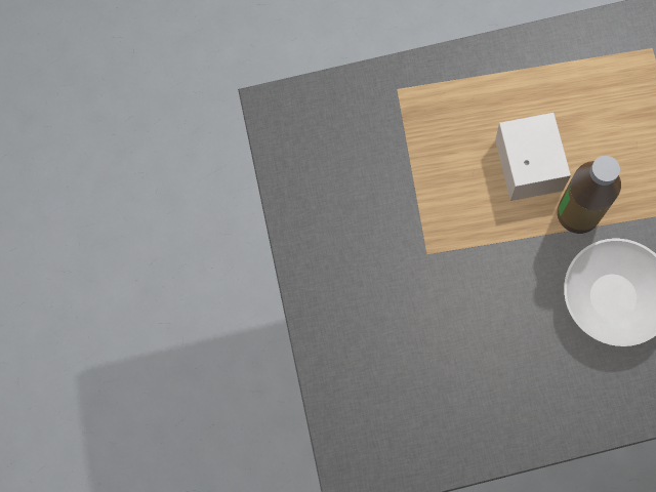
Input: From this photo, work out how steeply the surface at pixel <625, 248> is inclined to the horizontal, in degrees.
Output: 48
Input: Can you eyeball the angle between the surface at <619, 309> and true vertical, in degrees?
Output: 90
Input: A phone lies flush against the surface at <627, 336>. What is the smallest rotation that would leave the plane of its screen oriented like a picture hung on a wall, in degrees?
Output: 45
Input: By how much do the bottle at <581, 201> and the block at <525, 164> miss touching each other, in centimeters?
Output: 0.7
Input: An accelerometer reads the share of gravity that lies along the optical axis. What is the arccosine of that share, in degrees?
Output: 17
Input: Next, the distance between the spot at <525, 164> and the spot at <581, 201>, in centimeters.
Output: 10.7
